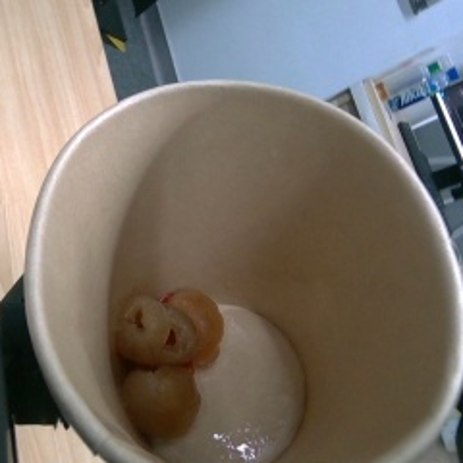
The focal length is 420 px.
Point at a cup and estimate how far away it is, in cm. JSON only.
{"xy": [313, 222], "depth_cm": 11.1}
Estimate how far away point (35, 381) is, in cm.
7.4
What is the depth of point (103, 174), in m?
0.09
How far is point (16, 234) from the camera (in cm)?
35.0
